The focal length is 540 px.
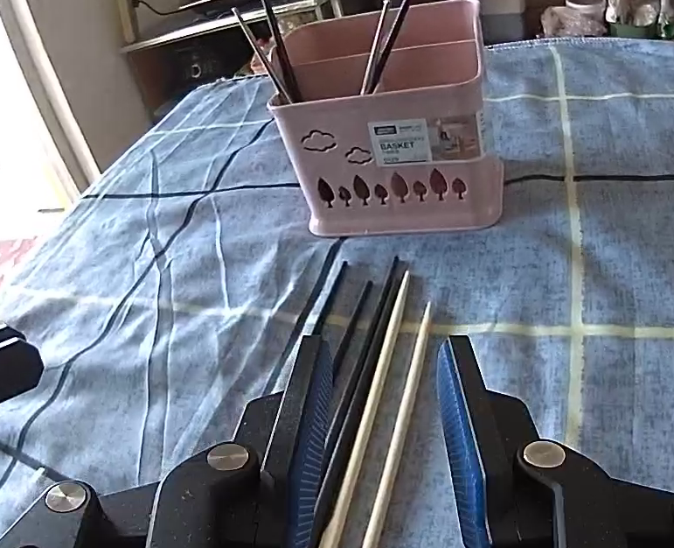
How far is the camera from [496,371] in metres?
0.272

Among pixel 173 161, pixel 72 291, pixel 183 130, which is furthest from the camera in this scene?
pixel 183 130

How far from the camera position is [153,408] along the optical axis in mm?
319

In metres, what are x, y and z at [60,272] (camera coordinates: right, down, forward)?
(-0.271, 0.004, 0.479)

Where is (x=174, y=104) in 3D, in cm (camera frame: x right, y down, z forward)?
(-56.1, -56.1, 170.9)

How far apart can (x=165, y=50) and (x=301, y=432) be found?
1830 millimetres

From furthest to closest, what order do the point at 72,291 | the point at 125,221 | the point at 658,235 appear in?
the point at 125,221 → the point at 72,291 → the point at 658,235

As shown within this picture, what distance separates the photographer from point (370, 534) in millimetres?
223

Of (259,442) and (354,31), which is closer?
(259,442)

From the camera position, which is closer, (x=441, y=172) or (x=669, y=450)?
(x=669, y=450)

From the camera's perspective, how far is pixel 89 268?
18.43 inches

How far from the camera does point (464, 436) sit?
8.8 cm

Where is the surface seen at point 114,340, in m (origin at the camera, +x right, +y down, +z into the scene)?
(-0.166, 0.053, 0.378)

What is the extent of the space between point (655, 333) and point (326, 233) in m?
0.248

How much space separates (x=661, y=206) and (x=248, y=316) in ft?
0.969

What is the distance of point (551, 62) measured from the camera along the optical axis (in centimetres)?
54.5

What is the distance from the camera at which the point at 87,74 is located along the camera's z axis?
1.449 metres

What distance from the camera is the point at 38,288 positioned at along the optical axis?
0.470 meters

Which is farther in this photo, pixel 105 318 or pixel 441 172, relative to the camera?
pixel 105 318

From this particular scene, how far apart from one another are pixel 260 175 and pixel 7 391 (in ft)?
1.240

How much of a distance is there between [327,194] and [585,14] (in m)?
1.358

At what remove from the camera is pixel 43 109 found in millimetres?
1402

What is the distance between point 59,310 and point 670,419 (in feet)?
1.495
